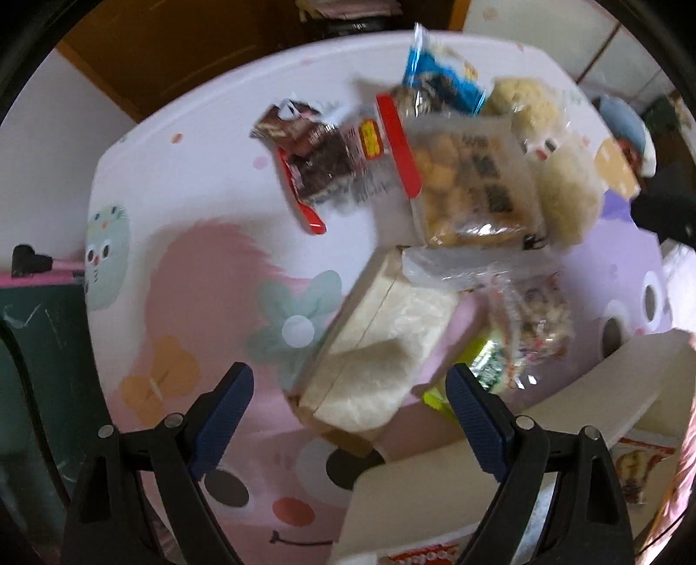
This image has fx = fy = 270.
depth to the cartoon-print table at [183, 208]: 18 centimetres
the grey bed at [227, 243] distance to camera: not in frame
